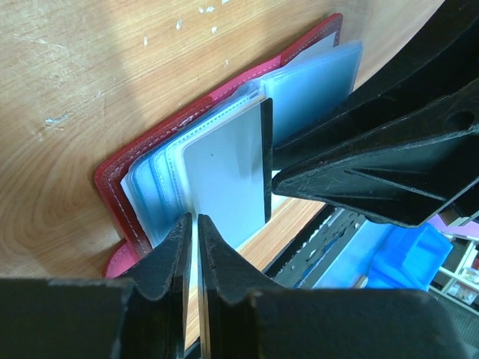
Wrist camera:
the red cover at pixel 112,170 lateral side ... left
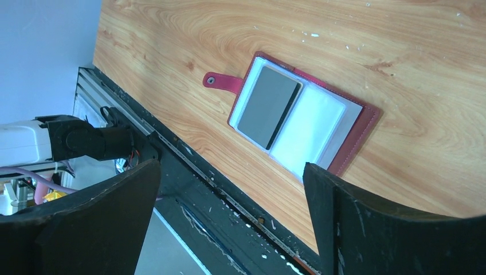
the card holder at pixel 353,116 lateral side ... right
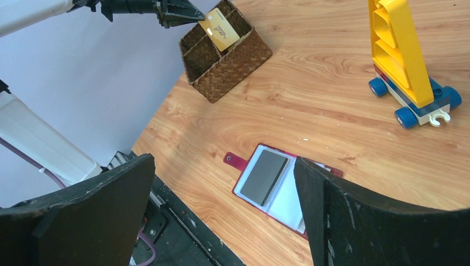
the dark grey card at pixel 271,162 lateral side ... right
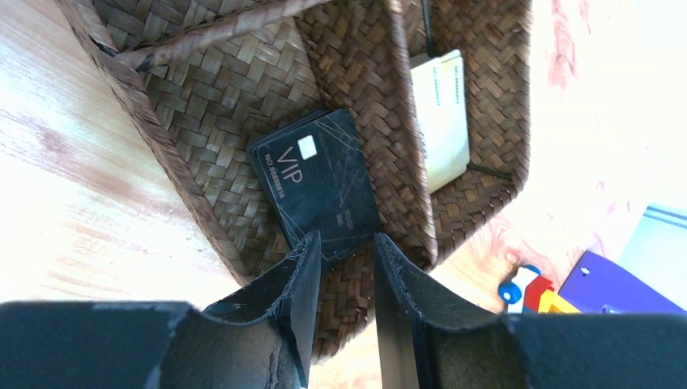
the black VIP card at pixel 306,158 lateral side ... left
